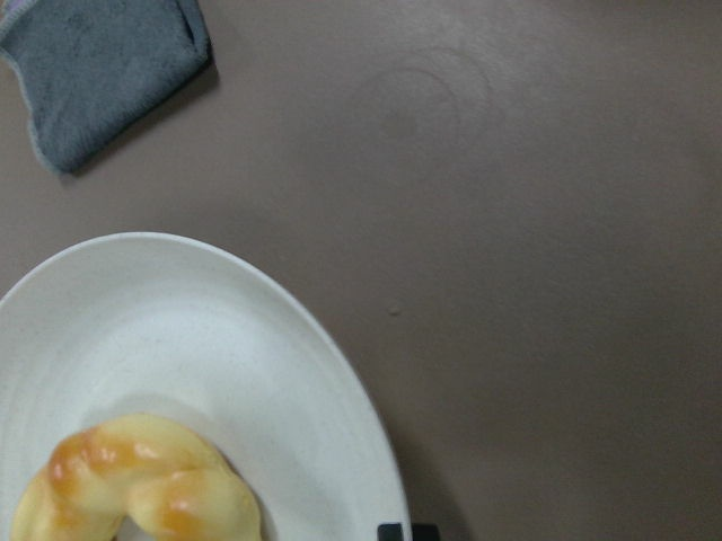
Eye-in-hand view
Comparing the donut seen at (141, 485) with the spot at (63, 115), the nearer to the camera is the donut seen at (141, 485).
Seen from the camera, of the spot at (173, 141) and the plate seen at (225, 327) the further one is the spot at (173, 141).
Out of the spot at (395, 245) and the spot at (28, 189), the one further from the camera is the spot at (28, 189).
The spot at (140, 318) sits 9 inches from the camera.
Measured in 3D, the distance from the spot at (173, 141) to the plate seen at (225, 327) is 5 inches.
The z-distance from the camera to the spot at (534, 315) is 9 inches.
